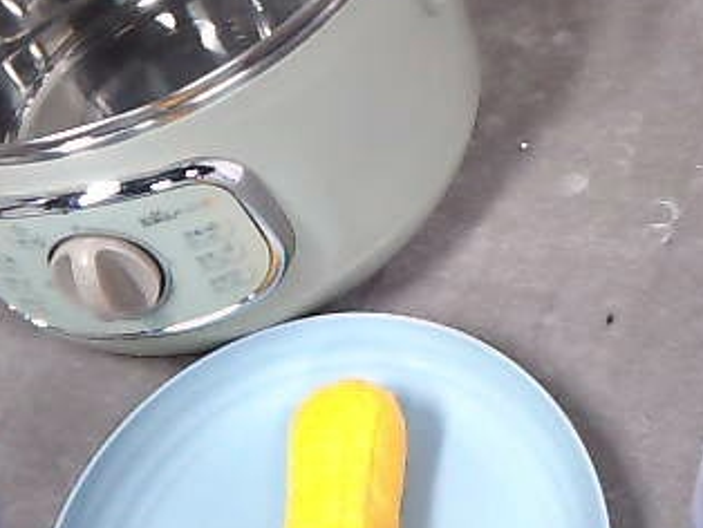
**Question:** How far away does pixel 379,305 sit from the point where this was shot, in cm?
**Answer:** 42.4 cm

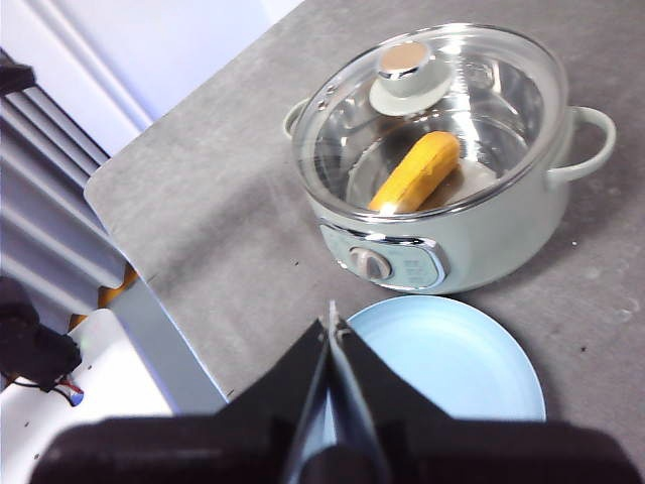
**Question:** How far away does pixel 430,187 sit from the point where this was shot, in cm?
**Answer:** 44.9 cm

